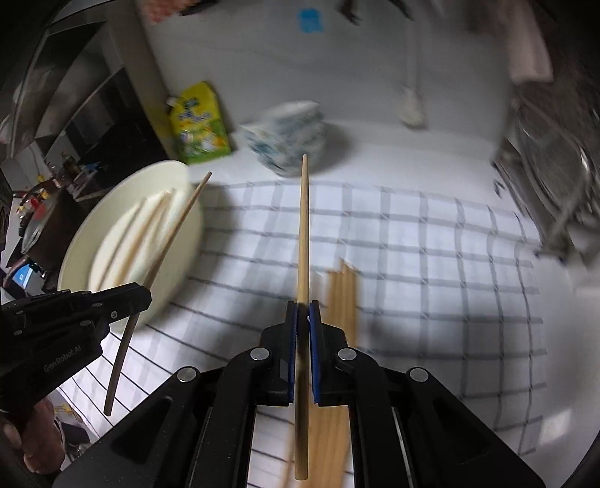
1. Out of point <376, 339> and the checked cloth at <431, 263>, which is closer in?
Point <376, 339>.
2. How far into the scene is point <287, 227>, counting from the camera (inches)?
11.3 inches.
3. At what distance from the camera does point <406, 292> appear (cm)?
21.3 centimeters.
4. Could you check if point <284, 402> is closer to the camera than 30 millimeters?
No.
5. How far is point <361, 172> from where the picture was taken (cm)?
33.5 centimeters.
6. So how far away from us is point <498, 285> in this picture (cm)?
18.9 centimeters.
